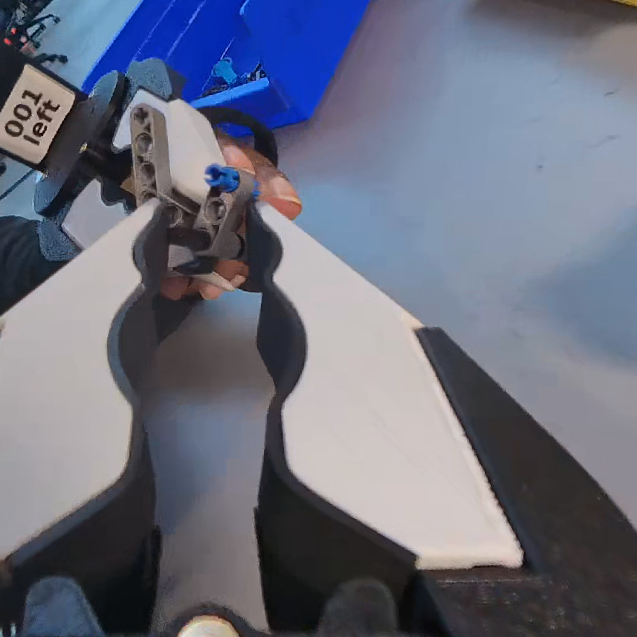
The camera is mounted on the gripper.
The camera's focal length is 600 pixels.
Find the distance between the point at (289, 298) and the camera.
around 0.102 m

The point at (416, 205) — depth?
around 0.345 m

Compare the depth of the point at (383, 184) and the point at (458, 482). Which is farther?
the point at (383, 184)

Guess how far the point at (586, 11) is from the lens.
around 0.358 m

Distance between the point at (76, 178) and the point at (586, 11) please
around 0.303 m

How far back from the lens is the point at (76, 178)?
around 0.234 m

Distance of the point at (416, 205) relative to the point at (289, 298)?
around 0.257 m

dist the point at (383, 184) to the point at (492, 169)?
around 0.065 m

